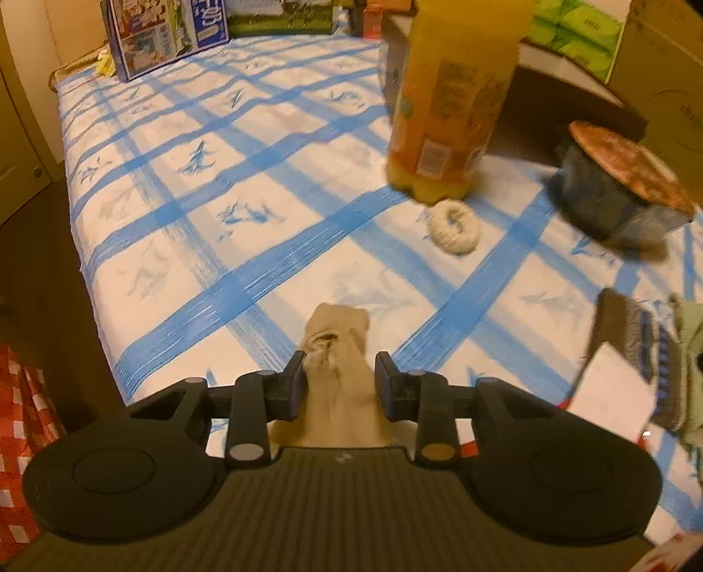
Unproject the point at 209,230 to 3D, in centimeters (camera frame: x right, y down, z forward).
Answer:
(-10.9, -4.0, 25.1)

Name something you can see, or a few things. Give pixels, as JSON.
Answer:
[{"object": "beige sock", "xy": [341, 374]}]

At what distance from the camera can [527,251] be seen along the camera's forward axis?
0.834ft

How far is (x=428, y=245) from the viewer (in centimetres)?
25.2

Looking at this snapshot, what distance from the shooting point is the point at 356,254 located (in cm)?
24.3

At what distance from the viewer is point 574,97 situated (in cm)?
25.0

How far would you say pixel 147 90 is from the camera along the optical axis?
1.499 feet

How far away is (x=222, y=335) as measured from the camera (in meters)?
0.200

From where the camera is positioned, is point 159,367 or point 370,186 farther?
point 370,186

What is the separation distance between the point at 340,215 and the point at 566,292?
0.204 metres

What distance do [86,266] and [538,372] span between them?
380 millimetres

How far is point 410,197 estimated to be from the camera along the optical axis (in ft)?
0.931

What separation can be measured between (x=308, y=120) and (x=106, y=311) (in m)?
0.297

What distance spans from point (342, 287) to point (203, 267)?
0.104 m

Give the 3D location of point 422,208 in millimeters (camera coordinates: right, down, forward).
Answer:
(70, -61, 277)

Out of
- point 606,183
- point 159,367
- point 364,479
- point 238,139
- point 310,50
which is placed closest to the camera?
point 364,479

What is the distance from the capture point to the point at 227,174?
0.961 feet

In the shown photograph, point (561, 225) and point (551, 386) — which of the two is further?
point (561, 225)
